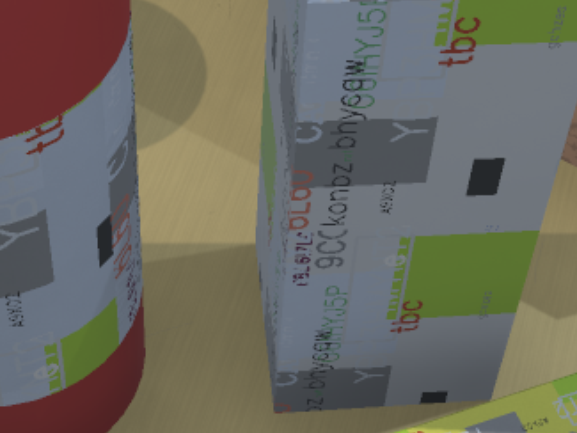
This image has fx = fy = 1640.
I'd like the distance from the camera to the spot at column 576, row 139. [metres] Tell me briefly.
Approximately 0.58 m.
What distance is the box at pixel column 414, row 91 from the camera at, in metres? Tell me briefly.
Estimated at 0.40 m.
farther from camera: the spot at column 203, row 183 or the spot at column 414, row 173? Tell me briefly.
That would be the spot at column 203, row 183.
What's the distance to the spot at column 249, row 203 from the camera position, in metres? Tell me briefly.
The depth is 0.57 m.
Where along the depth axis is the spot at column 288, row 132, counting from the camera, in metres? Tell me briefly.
Somewhere near 0.43 m.
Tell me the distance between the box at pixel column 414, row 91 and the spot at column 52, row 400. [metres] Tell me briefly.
roughly 0.15 m
